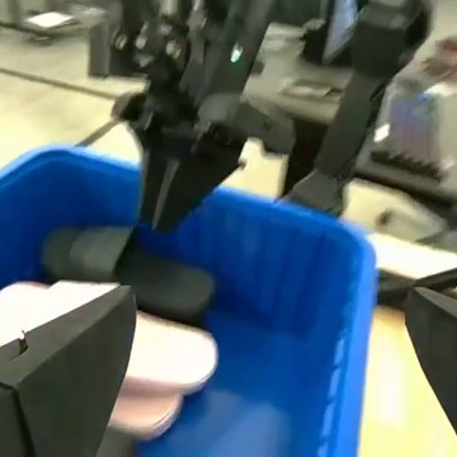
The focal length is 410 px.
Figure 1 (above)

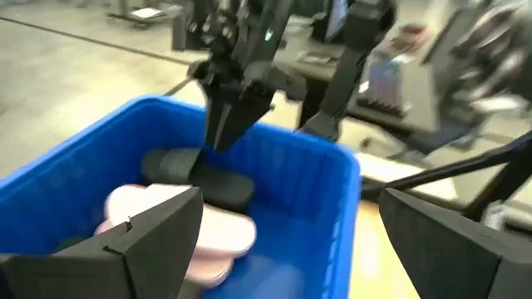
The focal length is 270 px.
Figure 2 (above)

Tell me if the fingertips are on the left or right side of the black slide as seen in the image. right
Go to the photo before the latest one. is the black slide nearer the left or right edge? left
